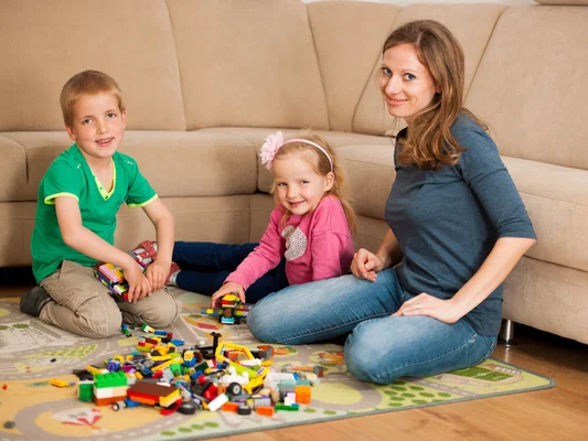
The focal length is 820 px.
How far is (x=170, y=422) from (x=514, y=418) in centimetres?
71

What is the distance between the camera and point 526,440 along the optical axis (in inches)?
62.6

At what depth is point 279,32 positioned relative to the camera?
359 cm

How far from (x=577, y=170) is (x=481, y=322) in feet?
2.48

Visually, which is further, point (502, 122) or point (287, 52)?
point (287, 52)

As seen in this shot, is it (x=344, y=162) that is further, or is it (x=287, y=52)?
(x=287, y=52)

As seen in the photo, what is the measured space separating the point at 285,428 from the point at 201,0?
2.34 m

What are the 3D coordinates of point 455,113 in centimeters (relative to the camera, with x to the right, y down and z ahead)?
(37, -25, 189)

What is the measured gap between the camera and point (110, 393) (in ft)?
5.40

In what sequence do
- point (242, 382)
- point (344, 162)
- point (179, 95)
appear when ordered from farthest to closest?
point (179, 95) > point (344, 162) > point (242, 382)

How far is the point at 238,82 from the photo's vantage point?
3490 mm

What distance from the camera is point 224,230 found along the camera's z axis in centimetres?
296

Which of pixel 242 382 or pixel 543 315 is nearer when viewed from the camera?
pixel 242 382

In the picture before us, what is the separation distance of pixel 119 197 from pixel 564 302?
126 centimetres

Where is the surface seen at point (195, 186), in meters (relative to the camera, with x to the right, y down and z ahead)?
(-0.34, -0.12, 2.84)

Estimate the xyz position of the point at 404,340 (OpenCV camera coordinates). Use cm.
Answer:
(24, 26, 179)

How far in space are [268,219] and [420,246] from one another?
3.54 ft

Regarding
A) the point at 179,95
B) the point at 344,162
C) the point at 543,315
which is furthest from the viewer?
the point at 179,95

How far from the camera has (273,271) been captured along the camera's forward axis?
100 inches

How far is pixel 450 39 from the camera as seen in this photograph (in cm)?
191

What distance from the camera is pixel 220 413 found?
1628 mm

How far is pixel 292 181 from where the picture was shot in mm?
2260

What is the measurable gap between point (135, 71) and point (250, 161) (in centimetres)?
67
